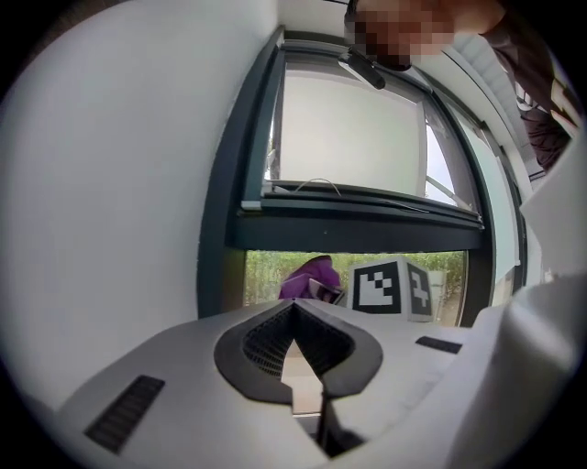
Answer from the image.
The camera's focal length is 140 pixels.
depth of the spot at (275, 336):
0.08 m
the spot at (240, 193) z-depth:
0.22 m
the spot at (410, 187) z distance from camera:
0.56 m
